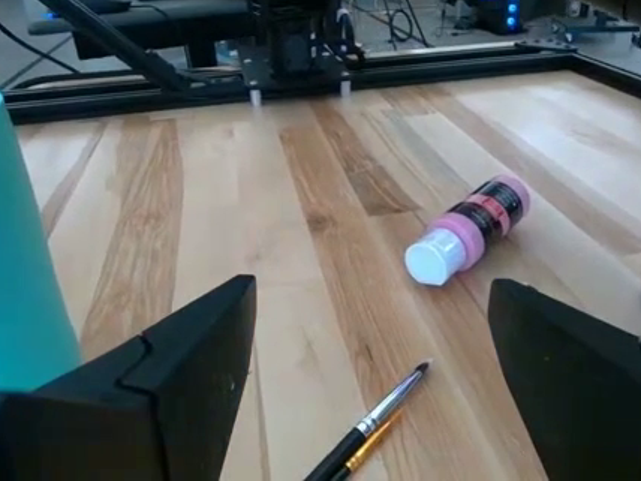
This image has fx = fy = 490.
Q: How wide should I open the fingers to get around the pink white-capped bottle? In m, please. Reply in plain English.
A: To fit around the pink white-capped bottle, the fingers should spread 0.030 meters.
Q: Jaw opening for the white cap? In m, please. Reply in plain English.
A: The real width of the white cap is roughly 0.032 meters.
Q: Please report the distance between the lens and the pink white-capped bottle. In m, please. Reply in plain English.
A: Seen from the camera, the pink white-capped bottle lies at a depth of 0.280 meters.
